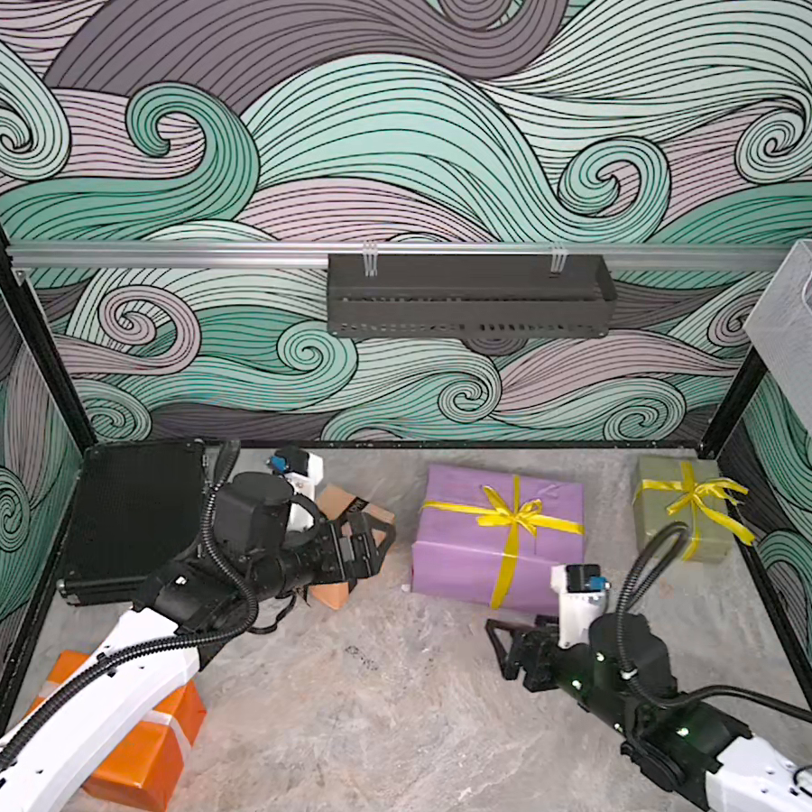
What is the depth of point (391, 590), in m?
1.03
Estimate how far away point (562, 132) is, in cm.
85.9
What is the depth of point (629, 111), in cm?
84.3
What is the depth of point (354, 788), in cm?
84.0
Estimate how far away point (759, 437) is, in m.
1.14
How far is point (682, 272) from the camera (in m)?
1.02
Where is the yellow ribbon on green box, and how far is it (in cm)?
(700, 497), 106.2 cm
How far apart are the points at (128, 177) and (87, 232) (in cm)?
11.8
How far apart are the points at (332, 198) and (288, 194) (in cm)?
6.6
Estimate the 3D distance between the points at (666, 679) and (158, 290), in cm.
90.1
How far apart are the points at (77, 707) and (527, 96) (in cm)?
85.2
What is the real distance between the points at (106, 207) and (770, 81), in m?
0.89
